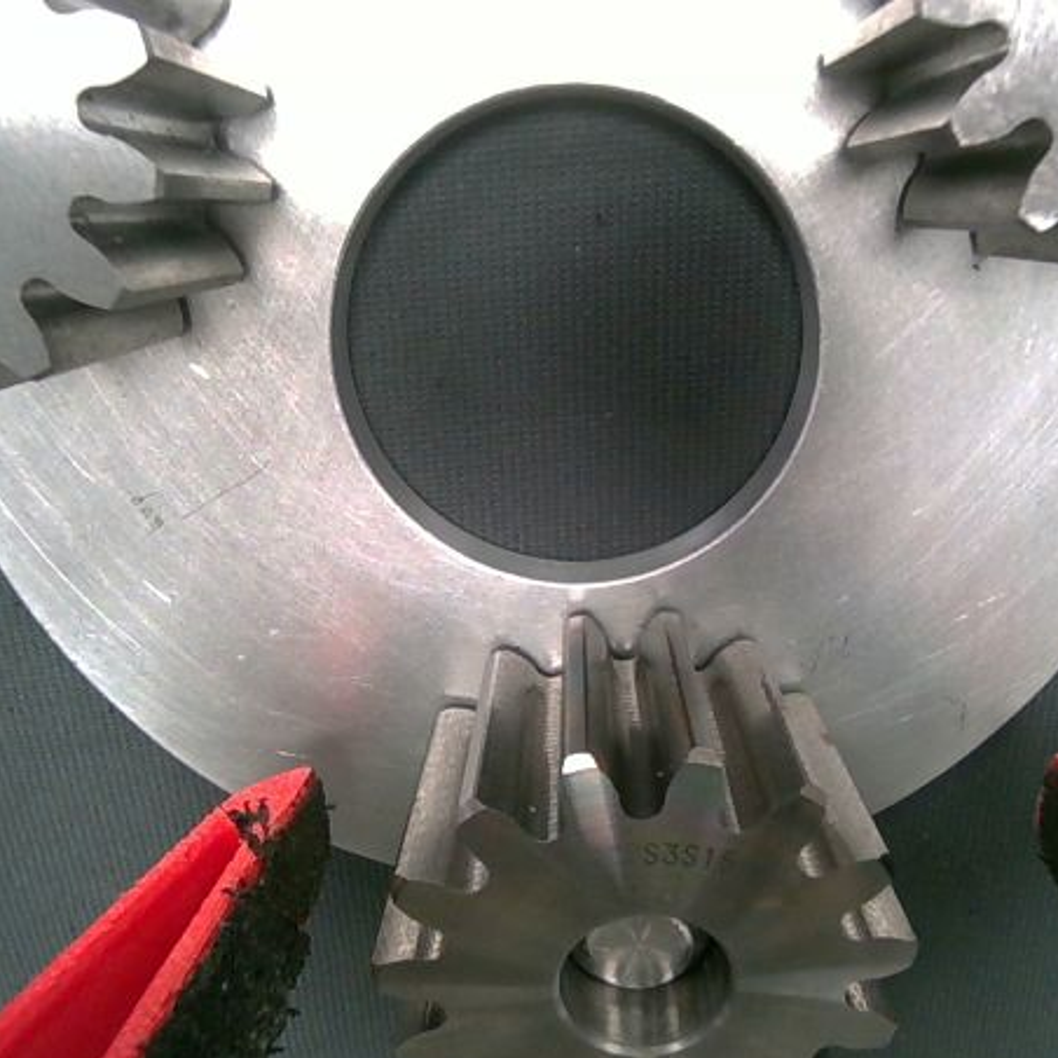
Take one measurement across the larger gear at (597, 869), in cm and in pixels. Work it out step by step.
True span ≈ 4.4 cm
Endpoints: (399, 869), (883, 869)
Apparent span = 883 − 399 = 484 px
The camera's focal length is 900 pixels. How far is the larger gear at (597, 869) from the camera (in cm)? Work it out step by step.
Distance = focal length × true span ÷ apparent span = 900 × 4.4 ÷ 484 = 8.2 cm
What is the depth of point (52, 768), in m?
0.116
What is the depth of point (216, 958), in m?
0.072
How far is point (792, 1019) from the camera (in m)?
0.088
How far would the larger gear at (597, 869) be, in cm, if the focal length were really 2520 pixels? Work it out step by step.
Distance = focal length × true span ÷ apparent span = 2520 × 4.4 ÷ 484 = 22.9 cm
